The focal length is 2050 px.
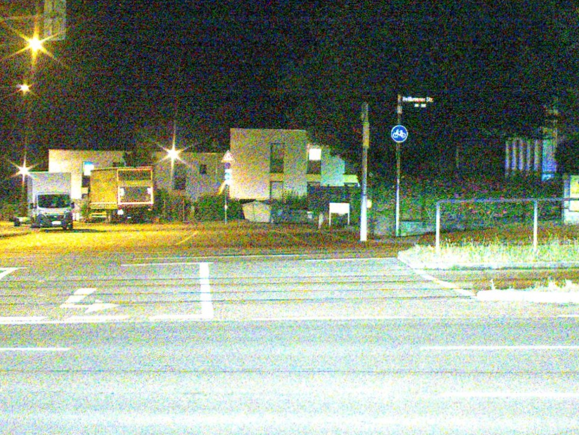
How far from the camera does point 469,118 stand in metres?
56.1

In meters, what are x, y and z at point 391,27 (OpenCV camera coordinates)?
(2.77, -5.13, 55.60)

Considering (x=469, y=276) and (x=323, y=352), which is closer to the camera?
(x=323, y=352)

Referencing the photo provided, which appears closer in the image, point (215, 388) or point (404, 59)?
point (215, 388)

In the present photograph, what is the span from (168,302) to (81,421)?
1105cm

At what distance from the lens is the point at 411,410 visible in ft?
43.3

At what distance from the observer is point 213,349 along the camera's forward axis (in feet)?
57.6

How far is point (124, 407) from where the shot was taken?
526 inches

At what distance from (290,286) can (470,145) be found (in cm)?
3089

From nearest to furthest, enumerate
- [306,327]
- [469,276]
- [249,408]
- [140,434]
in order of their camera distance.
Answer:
1. [140,434]
2. [249,408]
3. [306,327]
4. [469,276]

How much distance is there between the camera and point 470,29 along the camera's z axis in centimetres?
5465

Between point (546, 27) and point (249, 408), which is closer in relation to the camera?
point (249, 408)

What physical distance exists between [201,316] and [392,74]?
3521 cm

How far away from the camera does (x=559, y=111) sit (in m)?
56.0

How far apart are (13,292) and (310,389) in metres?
12.8

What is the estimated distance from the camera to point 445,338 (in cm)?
1822

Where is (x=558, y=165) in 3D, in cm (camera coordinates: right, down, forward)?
(813, -156, 6172)

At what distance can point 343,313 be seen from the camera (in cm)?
2118

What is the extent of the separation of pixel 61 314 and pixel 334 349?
4981mm

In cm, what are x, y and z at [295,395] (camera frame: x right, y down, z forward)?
(4, 121, 1412)

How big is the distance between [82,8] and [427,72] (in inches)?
404

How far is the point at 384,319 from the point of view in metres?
20.1

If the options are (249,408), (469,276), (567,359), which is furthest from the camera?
(469,276)
